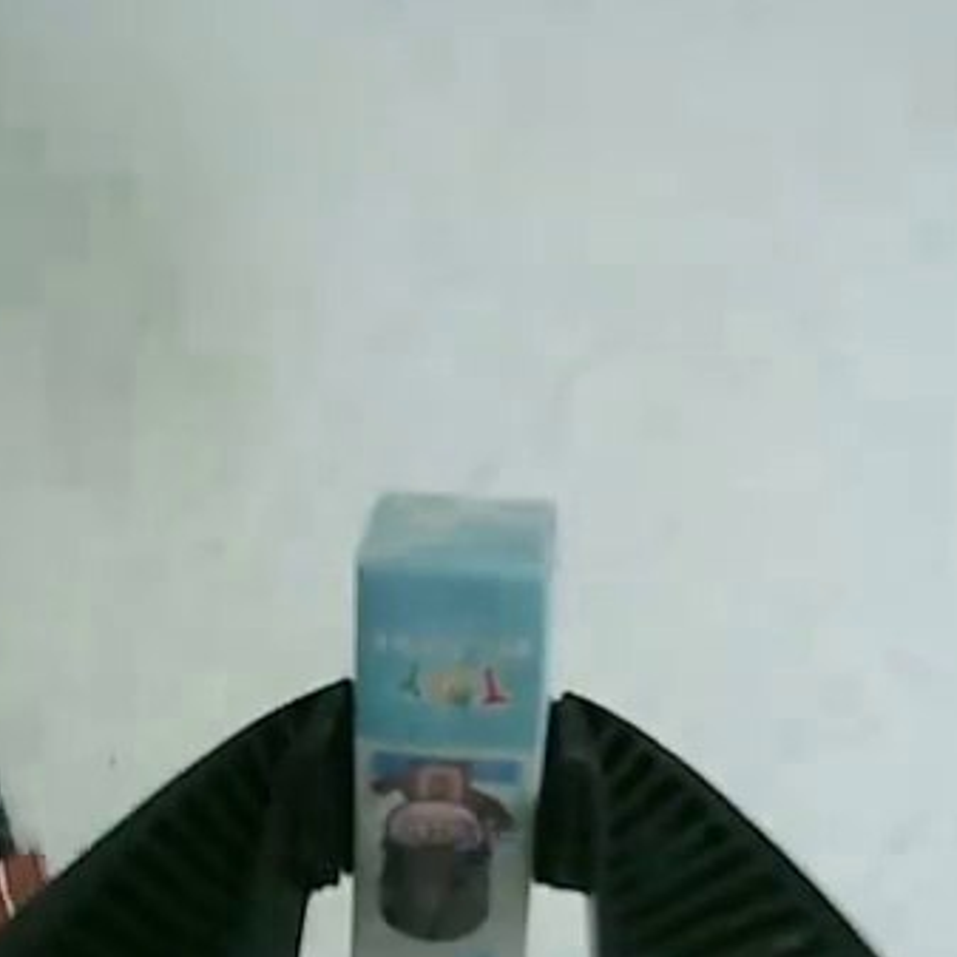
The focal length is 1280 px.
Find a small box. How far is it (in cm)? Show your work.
Position in the image: (450, 680)
Edge pixels: (357, 813), (533, 820)
Apparent span = sqrt((533 - 357)^2 + (820 - 813)^2) = 176 px
Physical span ≈ 1.7 cm
Depth = focal length * physical span / apparent span = 1280 * 1.7 / 176 = 12.4 cm
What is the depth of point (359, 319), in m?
0.26
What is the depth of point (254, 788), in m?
0.12
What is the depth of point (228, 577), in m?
0.26
